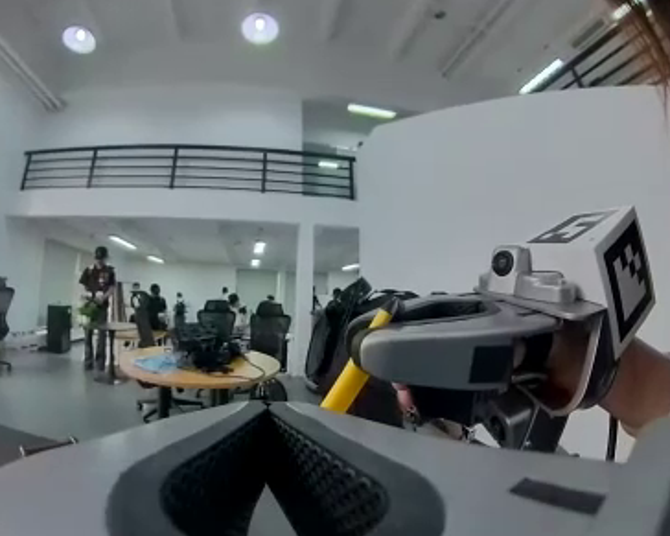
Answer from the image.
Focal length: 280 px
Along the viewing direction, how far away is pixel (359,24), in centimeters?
Approx. 449.5 cm.
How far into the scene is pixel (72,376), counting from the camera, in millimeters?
Approx. 2381 mm.
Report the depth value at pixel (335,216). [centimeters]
Approx. 436.9 cm.
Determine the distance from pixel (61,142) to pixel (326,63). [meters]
Approx. 5.276 m.
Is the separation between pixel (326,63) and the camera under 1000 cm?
Yep.
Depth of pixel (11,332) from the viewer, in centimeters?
Approx. 268.2 cm.
